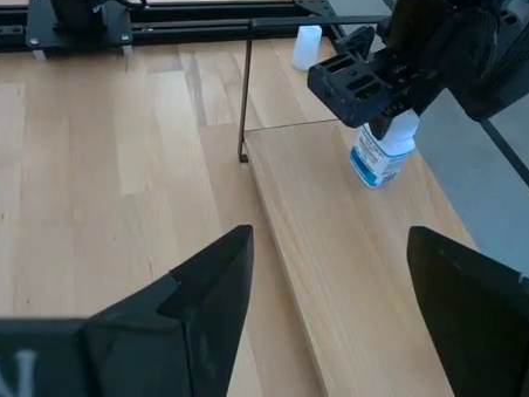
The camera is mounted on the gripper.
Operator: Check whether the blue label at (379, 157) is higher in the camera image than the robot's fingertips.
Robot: yes
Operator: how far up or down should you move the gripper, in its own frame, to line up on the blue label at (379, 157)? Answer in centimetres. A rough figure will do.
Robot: down: 5
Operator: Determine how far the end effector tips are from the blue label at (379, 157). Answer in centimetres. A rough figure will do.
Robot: 28
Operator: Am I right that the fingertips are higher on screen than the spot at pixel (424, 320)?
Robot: yes
